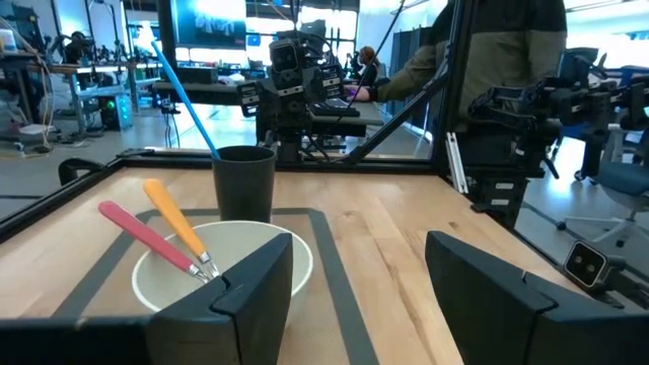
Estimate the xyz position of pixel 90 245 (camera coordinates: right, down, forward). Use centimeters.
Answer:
(-30.7, 7.8, 42.2)

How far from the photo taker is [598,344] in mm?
46

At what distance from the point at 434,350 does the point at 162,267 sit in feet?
0.85

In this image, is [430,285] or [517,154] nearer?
[430,285]

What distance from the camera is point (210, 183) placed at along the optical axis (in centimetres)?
65.9

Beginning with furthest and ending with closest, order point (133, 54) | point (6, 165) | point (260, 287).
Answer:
point (133, 54) → point (6, 165) → point (260, 287)

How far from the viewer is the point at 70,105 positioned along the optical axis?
4.42 m

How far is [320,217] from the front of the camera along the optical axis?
0.54 m

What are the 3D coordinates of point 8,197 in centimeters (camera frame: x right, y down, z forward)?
(-247.0, 8.7, 252.2)

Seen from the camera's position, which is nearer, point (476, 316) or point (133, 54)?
point (476, 316)

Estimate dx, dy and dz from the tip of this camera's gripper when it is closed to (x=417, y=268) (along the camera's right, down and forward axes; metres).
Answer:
(0.106, 0.087, 0.314)

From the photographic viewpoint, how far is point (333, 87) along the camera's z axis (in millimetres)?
590

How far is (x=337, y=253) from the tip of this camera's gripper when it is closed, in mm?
341

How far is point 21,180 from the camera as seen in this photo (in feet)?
9.30

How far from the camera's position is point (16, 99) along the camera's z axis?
13.053 ft

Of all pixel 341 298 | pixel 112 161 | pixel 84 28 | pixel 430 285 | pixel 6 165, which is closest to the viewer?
pixel 341 298

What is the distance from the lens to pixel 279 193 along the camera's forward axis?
628 millimetres

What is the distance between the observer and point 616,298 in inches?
15.03

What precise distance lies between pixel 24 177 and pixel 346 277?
3.68 m

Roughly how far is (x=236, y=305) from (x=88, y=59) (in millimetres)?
5803

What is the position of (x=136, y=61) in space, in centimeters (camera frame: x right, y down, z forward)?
(-286.9, -187.5, 489.3)

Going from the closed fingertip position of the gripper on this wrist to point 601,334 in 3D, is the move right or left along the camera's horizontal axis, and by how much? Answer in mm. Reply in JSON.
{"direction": "right", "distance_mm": 29}

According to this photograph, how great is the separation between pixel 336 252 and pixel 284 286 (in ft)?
1.18

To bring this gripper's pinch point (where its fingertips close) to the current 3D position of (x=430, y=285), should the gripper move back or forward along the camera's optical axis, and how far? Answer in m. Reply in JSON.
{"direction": "forward", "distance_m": 0.281}

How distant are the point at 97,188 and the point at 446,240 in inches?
26.83

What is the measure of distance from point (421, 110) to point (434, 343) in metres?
0.56
